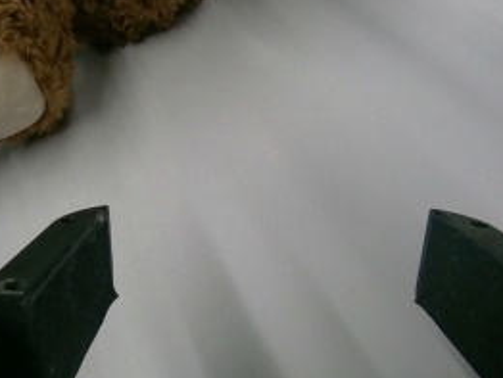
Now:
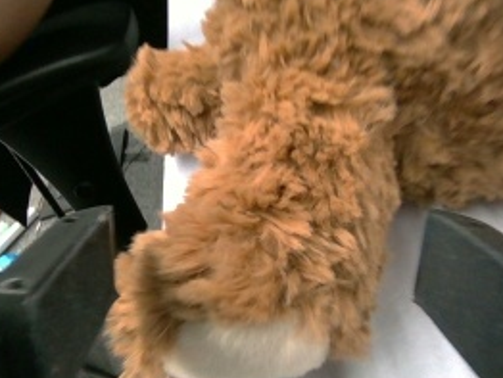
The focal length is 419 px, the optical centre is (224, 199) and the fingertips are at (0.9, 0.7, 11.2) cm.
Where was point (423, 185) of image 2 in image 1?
[100, 17]
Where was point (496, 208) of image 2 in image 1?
[158, 34]
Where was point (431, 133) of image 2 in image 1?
out of view
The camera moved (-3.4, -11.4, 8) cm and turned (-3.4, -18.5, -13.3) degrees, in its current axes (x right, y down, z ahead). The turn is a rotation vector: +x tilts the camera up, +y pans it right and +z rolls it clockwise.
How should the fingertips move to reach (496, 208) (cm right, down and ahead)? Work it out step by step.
Same point in image 1: (158, 34)
Lens distortion: small
Corrected for the turn = (158, 34) rotated by (3.4, 18.5, 13.3) degrees = (338, 6)
Shift in y = 6 − 208 = -202 px
Pixels from centre = 6 − 199 = -193 px
Depth = (focal length × move down − pixels from centre × move ahead) / shift = (419 × (-11.4) − (-193) × 8) / (-202) = (-4776.6 − (-1544)) / (-202) = -3232.6 / (-202) = 16.0 cm
Right of the camera = (x − centre x) × depth / focal length = (496 − 224) × 16.0 / 419 = 10.4 cm
Down from the camera = (y − centre y) × depth / focal length = (208 − 199) × 16.0 / 419 = 0.3 cm
From the fingertips = (right, down, depth) − fingertips = (10.4, 0.3, 16.0) − (0.9, 0.7, 11.2) = (9.5, -0.4, 4.8) cm
Between the fingers? no
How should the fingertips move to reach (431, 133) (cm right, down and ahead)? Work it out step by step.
Same point in image 1: out of view, so can't triangulate
Depth by eye ≈ 12.6 cm
Right of the camera = (x − centre x) × depth / focal length = (431 − 224) × 12.6 / 419 = 6.2 cm
Down from the camera = (y − centre y) × depth / focal length = (133 − 199) × 12.6 / 419 = -2.0 cm
From the fingertips = (right, down, depth) − fingertips = (6.2, -2.0, 12.6) − (0.9, 0.7, 11.2) = (5.3, -2.7, 1.4) cm
Between the fingers? no
